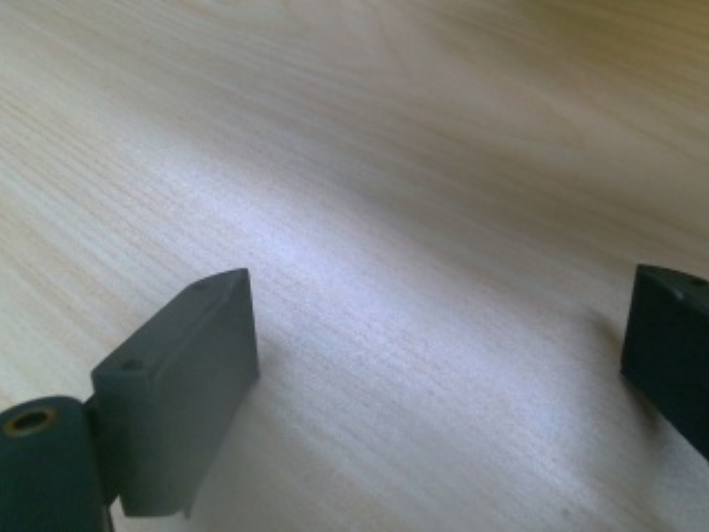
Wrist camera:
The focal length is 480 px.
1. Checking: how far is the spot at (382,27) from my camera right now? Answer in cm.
15.7
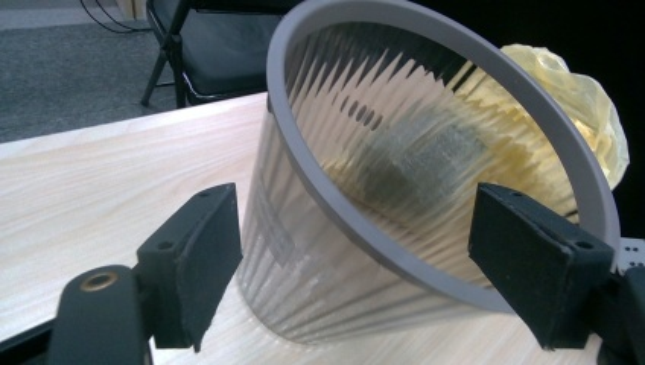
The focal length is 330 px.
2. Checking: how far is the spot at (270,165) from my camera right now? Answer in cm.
16.5
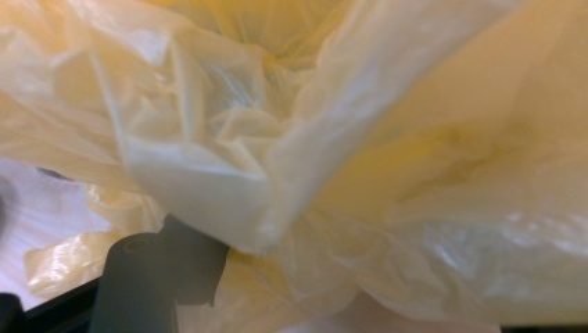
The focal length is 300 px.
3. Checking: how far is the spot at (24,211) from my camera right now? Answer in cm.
23.6
